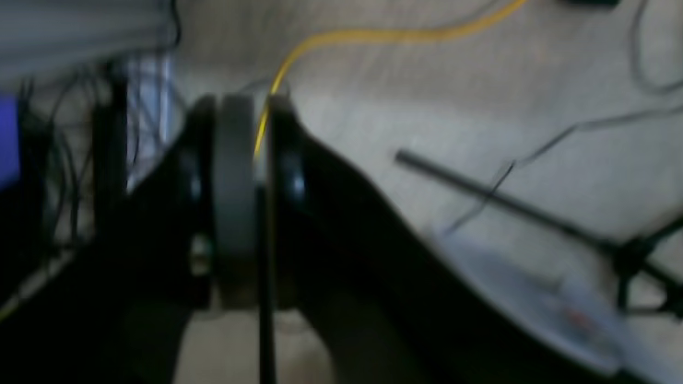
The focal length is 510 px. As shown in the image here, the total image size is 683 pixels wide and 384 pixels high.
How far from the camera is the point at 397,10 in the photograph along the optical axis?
49.2 cm

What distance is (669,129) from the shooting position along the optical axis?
2.102ft

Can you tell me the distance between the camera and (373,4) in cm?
48.5

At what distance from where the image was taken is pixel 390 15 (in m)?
0.491
